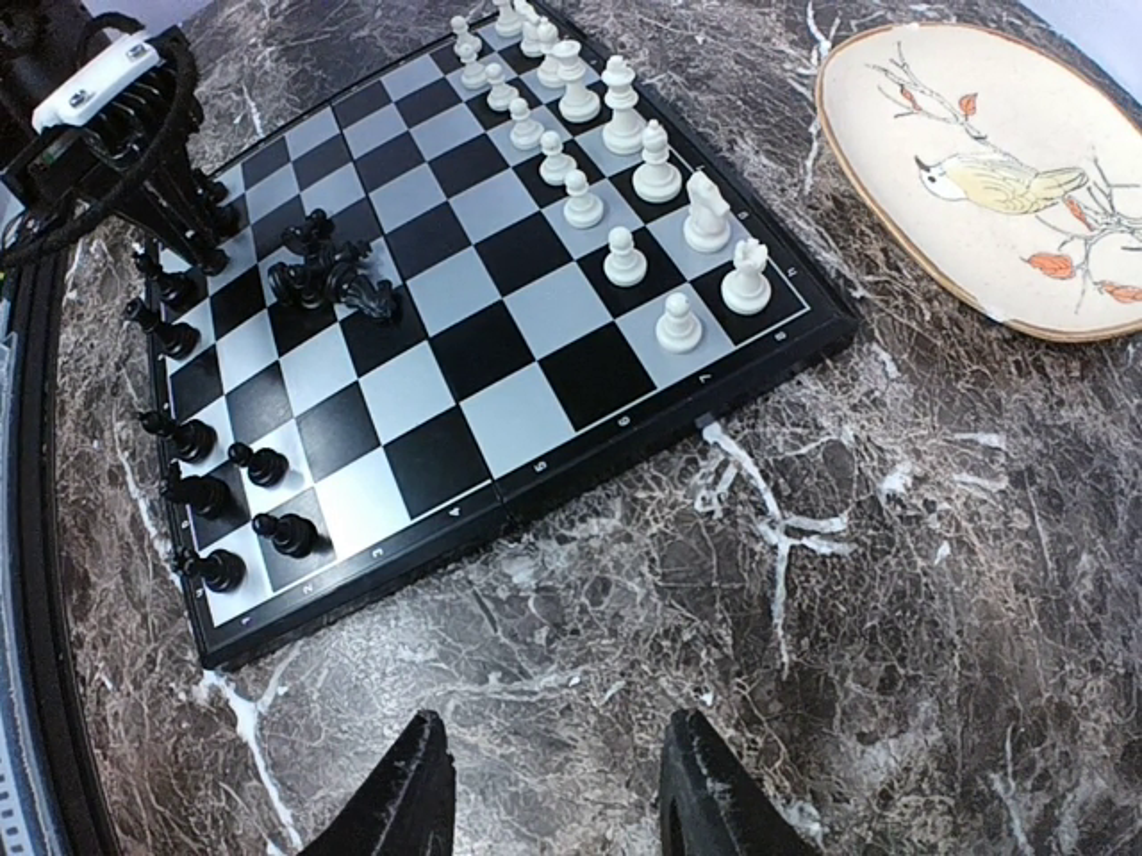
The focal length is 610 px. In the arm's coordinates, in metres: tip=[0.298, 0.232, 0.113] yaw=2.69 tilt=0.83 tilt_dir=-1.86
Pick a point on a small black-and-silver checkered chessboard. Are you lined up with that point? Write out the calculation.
Small black-and-silver checkered chessboard: pixel (480, 339)
Where the gripper would land if lowered straight down: (613, 699)
Error right in the image ≈ -0.044 m
Error up in the image ≈ 0.129 m
Image right, in the arm's axes = (cos(yaw), sin(yaw)) = (cos(2.69), sin(2.69)) = (-0.900, 0.436)
Image up, in the arm's axes = (-sin(yaw), cos(yaw)) = (-0.436, -0.900)
Move = error right · image right + error up · image up = -0.044 · (-0.900, 0.436) + 0.129 · (-0.436, -0.900) = (-0.017, -0.135) m
New position = tip + move = (0.298, 0.232) + (-0.017, -0.135) = (0.281, 0.097) m
Distance to move = √((-0.017)² + (-0.135)²) = 0.136 m
Lined up (within 0.02 m)? 0.136 ≥ 0.02, so no
